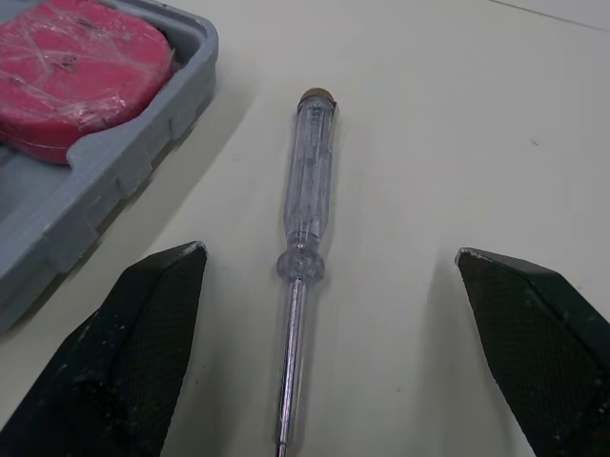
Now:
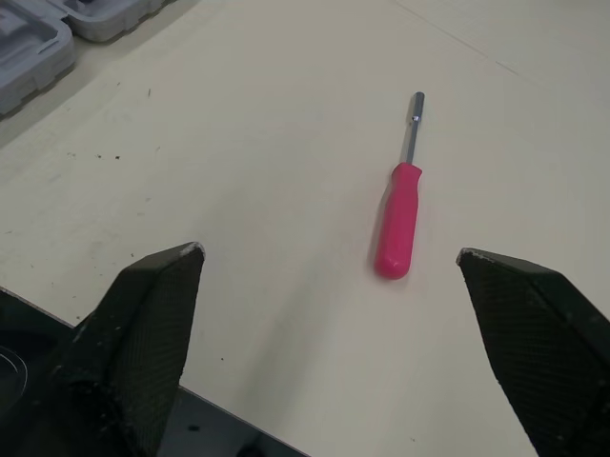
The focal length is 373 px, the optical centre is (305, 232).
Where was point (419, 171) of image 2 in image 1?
out of view
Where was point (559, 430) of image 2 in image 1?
on the gripper
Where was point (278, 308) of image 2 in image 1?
out of view
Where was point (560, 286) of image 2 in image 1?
on the gripper
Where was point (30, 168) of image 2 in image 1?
out of view
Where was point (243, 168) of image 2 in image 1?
out of view
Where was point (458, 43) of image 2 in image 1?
out of view
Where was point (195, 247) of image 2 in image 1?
on the gripper
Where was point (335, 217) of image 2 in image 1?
out of view
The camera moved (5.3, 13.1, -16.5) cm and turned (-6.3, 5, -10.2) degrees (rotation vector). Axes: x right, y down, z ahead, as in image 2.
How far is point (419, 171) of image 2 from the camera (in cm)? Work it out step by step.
In image 1: out of view, so can't triangulate
Depth ≈ 25.5 cm
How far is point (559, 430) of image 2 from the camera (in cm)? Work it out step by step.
In image 1: it moves with the camera, so can't triangulate
Depth ≈ 6.5 cm
